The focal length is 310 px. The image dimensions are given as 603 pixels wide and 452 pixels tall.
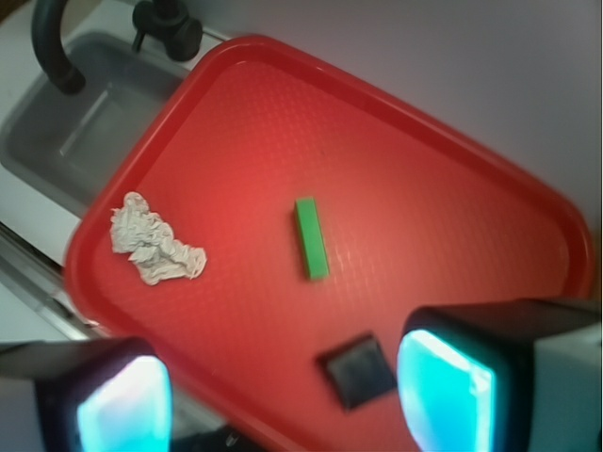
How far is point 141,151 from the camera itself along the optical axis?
0.275 m

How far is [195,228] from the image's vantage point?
27.9 cm

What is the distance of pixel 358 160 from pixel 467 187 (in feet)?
0.363

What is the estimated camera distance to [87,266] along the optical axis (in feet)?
0.843

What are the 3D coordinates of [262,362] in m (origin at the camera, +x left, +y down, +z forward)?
(0.020, 0.111, 0.260)

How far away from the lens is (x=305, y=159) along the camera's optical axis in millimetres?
296

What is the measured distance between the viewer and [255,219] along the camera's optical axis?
0.929 feet

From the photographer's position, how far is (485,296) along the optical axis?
27.8 cm

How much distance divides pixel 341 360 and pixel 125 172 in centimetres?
24.4

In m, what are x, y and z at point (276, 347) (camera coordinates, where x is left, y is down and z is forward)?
(0.008, 0.100, 0.263)

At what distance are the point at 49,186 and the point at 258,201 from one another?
0.208 metres

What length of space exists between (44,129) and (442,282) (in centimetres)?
42.2

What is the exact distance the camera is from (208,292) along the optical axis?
0.269 m

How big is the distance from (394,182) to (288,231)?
4.40 inches

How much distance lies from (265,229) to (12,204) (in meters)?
0.251

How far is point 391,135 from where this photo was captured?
0.304 metres

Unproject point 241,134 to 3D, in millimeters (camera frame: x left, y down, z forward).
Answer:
(43, -93, 298)

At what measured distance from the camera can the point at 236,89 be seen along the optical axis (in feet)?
1.008
